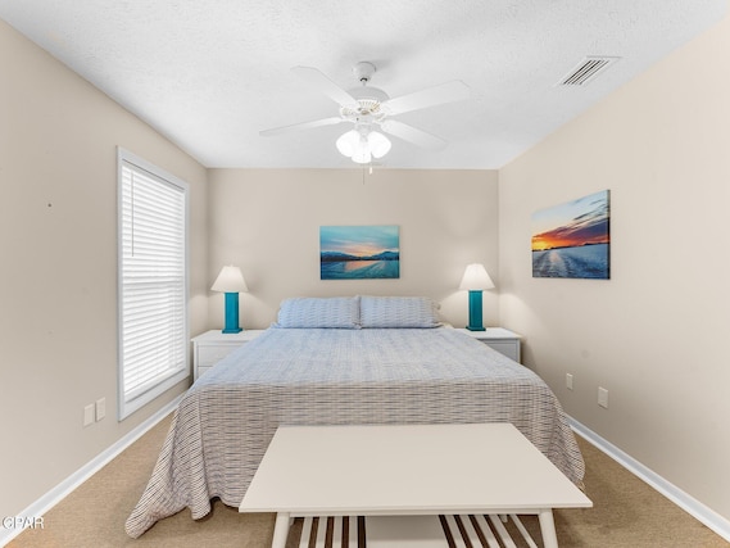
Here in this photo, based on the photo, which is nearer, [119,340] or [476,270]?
[119,340]

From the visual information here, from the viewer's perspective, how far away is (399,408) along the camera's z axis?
1.75 meters

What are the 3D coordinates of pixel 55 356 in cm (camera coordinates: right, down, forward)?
(-165, 44, 196)

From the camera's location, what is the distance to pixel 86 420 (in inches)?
84.9

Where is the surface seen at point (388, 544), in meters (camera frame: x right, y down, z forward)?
(0.08, 0.94, 1.29)

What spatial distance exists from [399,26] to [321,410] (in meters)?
1.79

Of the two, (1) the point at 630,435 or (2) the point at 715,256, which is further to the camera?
(1) the point at 630,435

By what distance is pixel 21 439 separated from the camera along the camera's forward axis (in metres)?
1.74

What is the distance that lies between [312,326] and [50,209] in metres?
2.04

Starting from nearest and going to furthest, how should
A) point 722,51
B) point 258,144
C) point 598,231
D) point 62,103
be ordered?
point 722,51, point 62,103, point 598,231, point 258,144

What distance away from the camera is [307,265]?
156 inches

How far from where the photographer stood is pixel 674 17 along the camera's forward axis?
166 cm

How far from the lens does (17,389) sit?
1731 millimetres

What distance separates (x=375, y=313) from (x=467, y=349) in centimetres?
120

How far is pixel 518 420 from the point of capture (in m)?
1.76

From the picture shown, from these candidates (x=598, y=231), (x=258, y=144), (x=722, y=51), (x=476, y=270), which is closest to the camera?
(x=722, y=51)

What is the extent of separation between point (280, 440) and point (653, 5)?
240 centimetres

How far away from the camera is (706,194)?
5.88ft

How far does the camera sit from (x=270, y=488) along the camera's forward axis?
119 cm

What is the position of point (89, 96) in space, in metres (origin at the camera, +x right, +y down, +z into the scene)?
(-1.64, -1.05, 2.20)

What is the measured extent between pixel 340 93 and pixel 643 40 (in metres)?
1.49

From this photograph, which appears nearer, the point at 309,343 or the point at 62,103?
the point at 62,103

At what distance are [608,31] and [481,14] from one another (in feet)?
2.11
